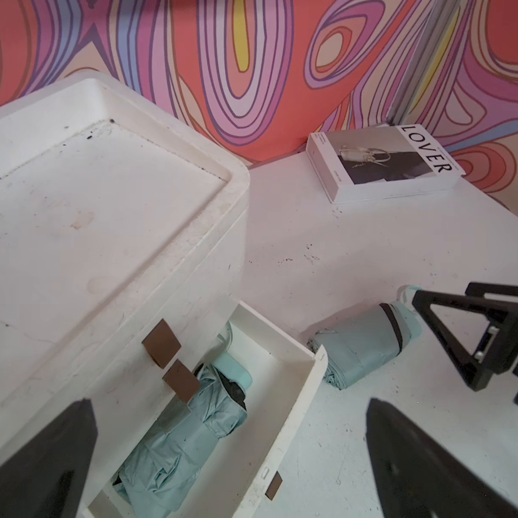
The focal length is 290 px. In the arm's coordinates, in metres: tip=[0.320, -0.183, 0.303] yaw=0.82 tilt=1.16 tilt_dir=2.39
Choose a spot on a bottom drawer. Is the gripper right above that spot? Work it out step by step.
Bottom drawer: at (239, 470)
Going straight down, the gripper lands at: (227, 481)
Offset right in the picture ≈ 0.014 m
Offset up in the picture ≈ 0.009 m
Picture right, in the arm's axes = (cos(yaw), sin(yaw)) = (cos(0.82), sin(0.82)) = (0.682, 0.731)
Picture up, in the arm's axes = (-sin(yaw), cos(yaw)) = (-0.731, 0.682)
Move = offset right × picture right + offset up × picture up = 0.014 × (0.682, 0.731) + 0.009 × (-0.731, 0.682) = (0.003, 0.016) m
Target = tip + move = (0.320, -0.183) + (0.003, 0.016) = (0.323, -0.167) m
Distance to move = √(0.003² + 0.016²) = 0.016 m
Lined up (within 0.02 m)? 0.016 < 0.02, so yes
